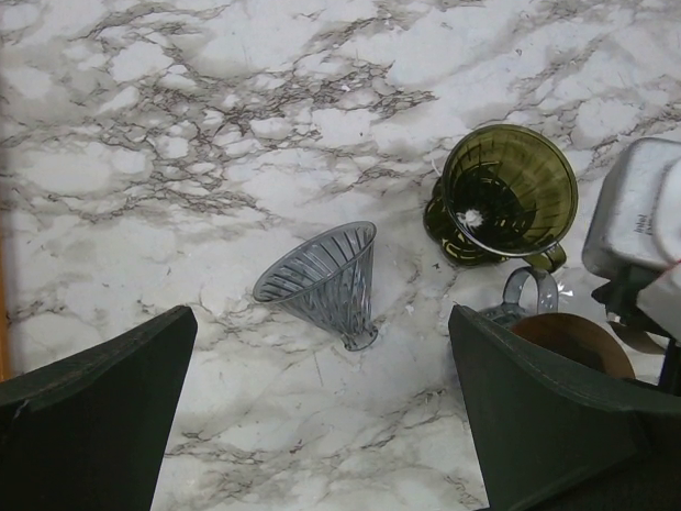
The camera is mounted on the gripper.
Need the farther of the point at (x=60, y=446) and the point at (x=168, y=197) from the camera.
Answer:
The point at (x=168, y=197).
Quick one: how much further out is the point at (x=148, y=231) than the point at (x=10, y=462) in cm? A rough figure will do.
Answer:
32 cm.
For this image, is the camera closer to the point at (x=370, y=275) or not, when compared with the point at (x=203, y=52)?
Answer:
Yes.
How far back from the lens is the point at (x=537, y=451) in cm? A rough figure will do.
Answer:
8 cm.
